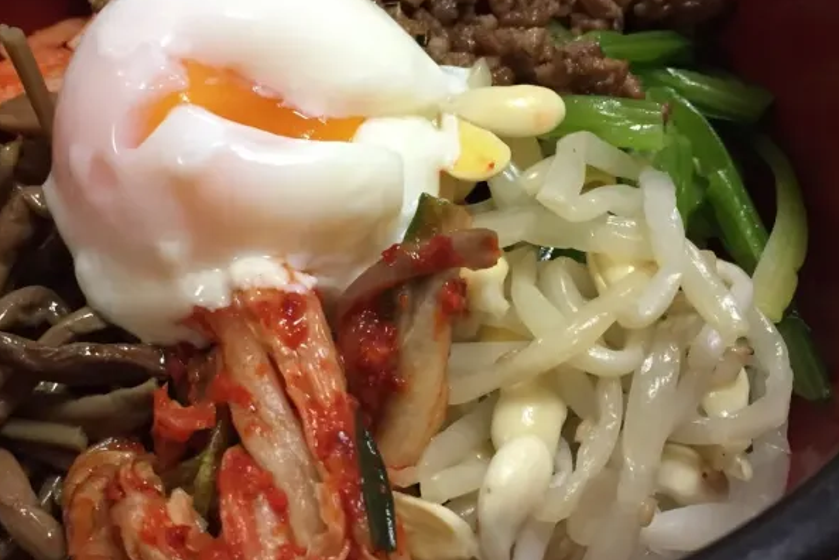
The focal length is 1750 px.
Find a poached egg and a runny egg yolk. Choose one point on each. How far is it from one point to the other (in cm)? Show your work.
Poached egg: at (240, 137), depth: about 20.5 cm
Runny egg yolk: at (243, 108), depth: about 21.2 cm
Gap in the image plane: about 0.4 cm
Depth gap = 21.2 - 20.5 = 0.7 cm
Straight-line distance = sqrt(gap in the image plane^2 + depth gap^2) = sqrt(0.4^2 + 0.7^2) = 0.8 cm
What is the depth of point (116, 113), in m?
0.21
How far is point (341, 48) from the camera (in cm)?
21.4
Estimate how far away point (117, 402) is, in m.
0.20
